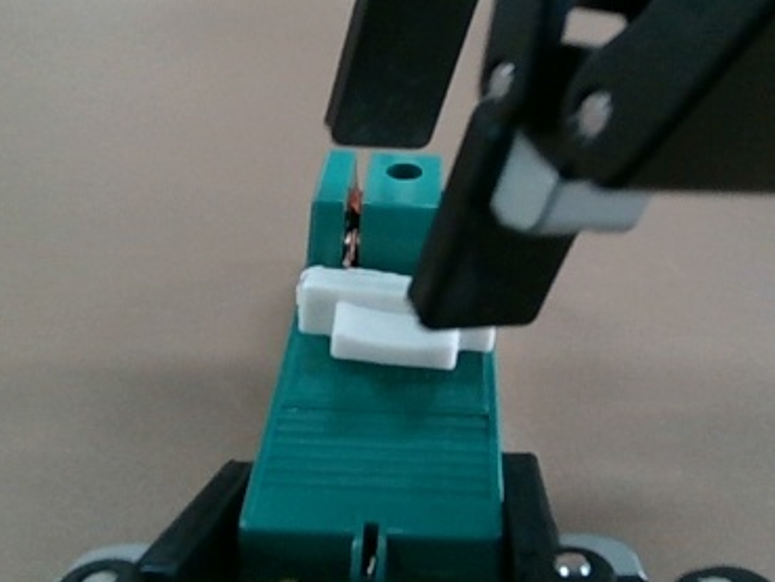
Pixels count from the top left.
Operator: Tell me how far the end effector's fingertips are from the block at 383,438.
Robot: The distance from the fingertips to the block at 383,438 is 1.3 inches.
